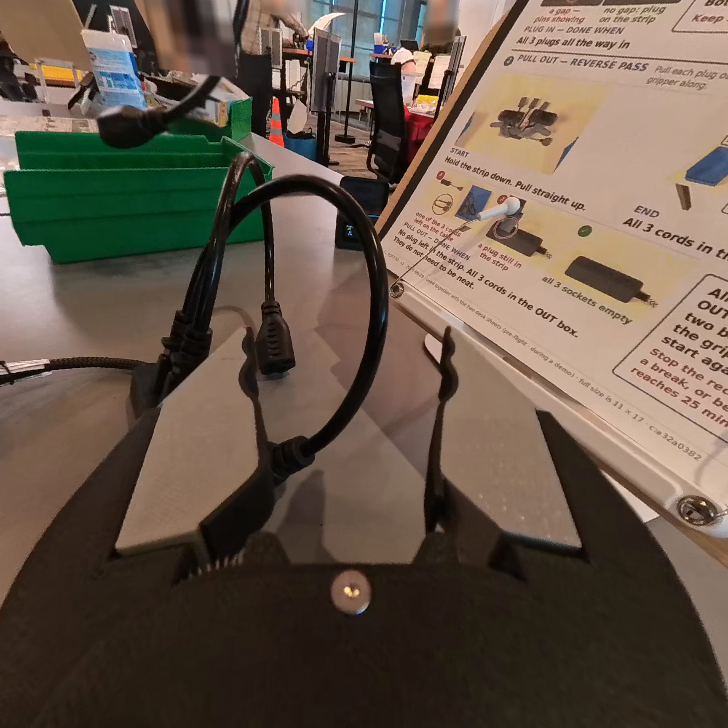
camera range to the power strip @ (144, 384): 22.3 cm
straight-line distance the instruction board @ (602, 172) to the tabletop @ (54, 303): 47.0 cm
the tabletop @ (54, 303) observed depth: 33.0 cm
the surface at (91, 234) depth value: 38.2 cm
